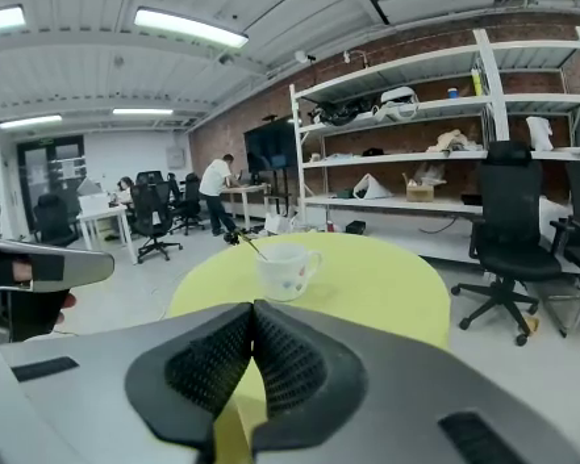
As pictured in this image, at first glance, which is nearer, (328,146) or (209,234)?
(328,146)

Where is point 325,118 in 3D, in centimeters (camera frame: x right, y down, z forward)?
(44.2, -126.3, 206.8)

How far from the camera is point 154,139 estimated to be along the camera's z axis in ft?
16.963

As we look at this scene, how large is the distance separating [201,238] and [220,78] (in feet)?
11.310

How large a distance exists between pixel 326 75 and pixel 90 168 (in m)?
6.744

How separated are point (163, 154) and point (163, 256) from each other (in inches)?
183.74

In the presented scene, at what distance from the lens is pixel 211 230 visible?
155.64 inches

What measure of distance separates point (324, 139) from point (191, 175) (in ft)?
10.057

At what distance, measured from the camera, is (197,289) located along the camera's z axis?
44.9 cm

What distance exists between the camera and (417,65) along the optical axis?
1466 millimetres

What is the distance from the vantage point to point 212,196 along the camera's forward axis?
3.358 m

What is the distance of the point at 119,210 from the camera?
6.918ft

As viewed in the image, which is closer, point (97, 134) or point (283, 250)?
point (283, 250)

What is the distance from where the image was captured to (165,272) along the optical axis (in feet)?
7.455

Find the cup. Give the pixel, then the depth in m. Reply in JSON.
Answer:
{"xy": [286, 267], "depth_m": 0.391}

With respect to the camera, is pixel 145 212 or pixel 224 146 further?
pixel 224 146

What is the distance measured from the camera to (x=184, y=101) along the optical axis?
4.027 m

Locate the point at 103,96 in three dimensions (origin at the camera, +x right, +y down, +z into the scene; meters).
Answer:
(-3.942, -2.861, 2.522)
